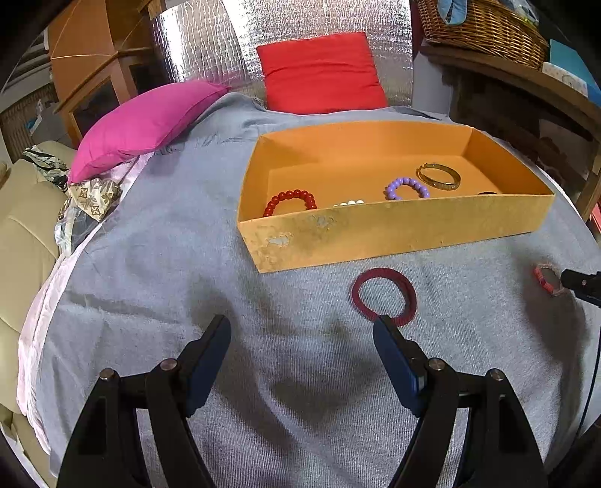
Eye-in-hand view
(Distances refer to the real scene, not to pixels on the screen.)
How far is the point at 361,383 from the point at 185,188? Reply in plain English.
The straight-line distance between the point at 361,383 and the point at 185,188 is 38.3 centimeters.
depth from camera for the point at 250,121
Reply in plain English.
Looking through the camera, the point at 250,121 is about 46.0 centimeters away.
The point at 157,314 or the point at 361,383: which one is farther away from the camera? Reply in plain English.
Between the point at 157,314 and the point at 361,383, the greater distance from the camera belongs to the point at 157,314.
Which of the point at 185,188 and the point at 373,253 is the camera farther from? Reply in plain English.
Checking the point at 185,188 against the point at 373,253, the farther from the camera turns out to be the point at 185,188.
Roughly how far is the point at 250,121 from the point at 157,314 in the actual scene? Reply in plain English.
Measured in 3D, the distance from the point at 250,121 to the point at 157,314 is 45.8 centimeters.
